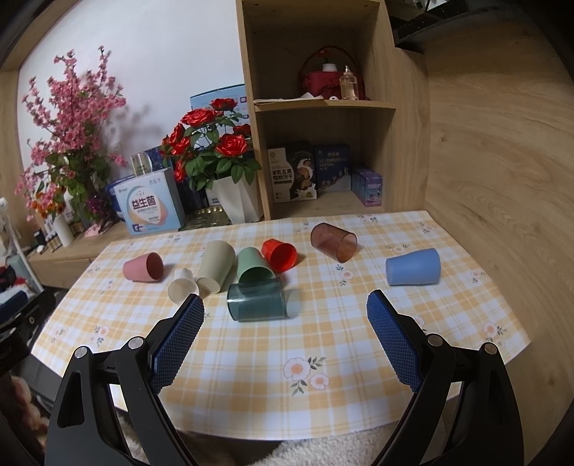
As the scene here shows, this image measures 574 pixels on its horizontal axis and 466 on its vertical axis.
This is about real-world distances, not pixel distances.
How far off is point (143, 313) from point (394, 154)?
0.80m

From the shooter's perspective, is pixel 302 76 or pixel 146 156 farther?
pixel 146 156

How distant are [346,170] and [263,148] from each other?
38.8 cm

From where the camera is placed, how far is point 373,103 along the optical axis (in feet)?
1.67

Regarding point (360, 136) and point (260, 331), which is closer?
point (260, 331)

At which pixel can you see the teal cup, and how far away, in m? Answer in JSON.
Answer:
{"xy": [257, 302], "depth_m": 0.342}

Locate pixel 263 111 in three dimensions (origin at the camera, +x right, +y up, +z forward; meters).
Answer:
(-0.054, 0.339, 0.523)

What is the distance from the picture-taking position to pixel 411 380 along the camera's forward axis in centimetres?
5.9

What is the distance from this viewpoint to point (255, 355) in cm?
30.9

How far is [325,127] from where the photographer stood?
849mm

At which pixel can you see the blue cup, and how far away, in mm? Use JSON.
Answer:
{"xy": [413, 266], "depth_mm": 363}

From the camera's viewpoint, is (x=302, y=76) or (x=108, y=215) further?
(x=108, y=215)

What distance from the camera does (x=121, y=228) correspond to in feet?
3.03

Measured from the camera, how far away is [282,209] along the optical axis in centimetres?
83.2

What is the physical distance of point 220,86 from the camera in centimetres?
76.7

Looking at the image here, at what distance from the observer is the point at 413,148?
560 mm

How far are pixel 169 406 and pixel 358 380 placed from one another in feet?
0.91

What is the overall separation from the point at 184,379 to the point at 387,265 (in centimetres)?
41.9

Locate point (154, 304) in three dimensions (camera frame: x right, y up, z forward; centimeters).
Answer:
(-28.7, -14.7, 41.9)
